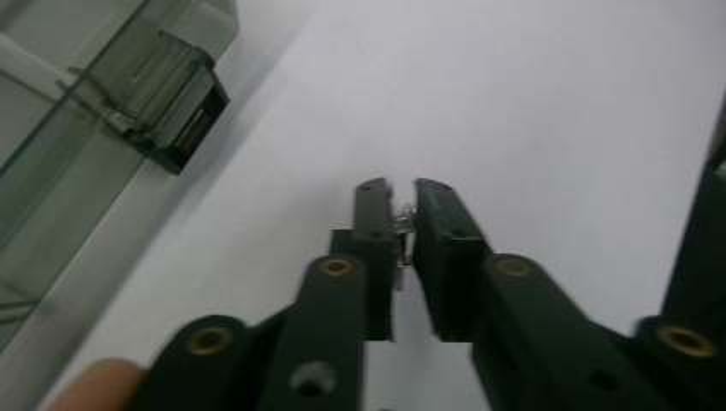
Q: Which is at a greater distance from the camera, pixel (28, 291) or pixel (713, 238)?
A: pixel (713, 238)
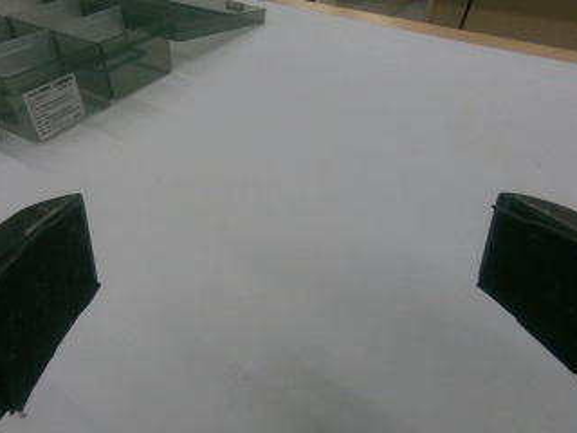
Q: Which is at a greater distance from the camera, pixel (224, 179) or pixel (184, 116)?
A: pixel (184, 116)
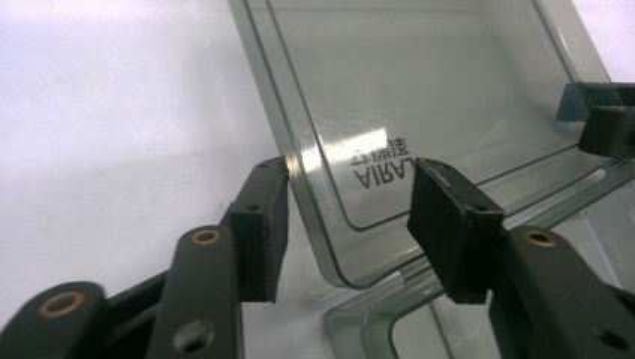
Q: Which is at a greater distance from the camera, pixel (598, 138) or pixel (96, 83)?
A: pixel (598, 138)
